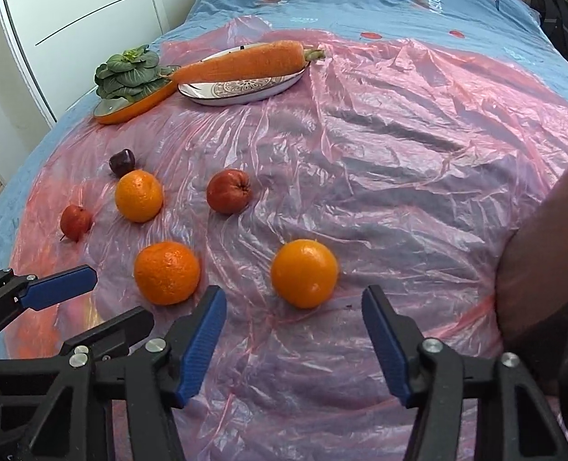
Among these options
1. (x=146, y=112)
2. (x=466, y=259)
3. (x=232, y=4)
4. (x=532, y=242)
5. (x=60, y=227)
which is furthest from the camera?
(x=232, y=4)

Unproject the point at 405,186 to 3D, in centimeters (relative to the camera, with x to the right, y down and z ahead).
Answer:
(8.6, -3.1, 18.4)

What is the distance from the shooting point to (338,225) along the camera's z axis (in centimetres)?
18.0

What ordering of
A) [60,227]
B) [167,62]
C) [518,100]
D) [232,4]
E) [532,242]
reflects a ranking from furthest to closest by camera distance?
[232,4]
[167,62]
[518,100]
[60,227]
[532,242]

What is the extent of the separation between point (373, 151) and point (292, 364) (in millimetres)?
165

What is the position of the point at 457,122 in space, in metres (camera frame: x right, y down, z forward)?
(0.163, -0.100, 0.213)

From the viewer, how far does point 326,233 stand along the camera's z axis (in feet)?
0.587

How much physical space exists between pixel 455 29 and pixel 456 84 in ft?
1.439

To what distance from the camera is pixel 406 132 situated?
8.44 inches

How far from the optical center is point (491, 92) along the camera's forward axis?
0.837ft

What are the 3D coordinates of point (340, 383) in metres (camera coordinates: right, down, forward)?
(0.028, 0.079, 0.128)

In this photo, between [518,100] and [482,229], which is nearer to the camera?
[482,229]

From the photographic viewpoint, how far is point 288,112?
264mm

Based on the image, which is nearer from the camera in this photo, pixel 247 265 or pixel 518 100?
pixel 247 265

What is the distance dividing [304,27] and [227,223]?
1.669 feet

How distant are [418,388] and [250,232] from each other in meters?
0.148

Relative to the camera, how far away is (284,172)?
0.695 ft

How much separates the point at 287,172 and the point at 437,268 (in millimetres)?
128

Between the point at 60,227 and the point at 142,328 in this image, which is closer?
the point at 142,328

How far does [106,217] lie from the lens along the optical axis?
226mm

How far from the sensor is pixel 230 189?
7.58 inches

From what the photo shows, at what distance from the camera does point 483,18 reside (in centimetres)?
57.0

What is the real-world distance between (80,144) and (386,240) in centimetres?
41.7
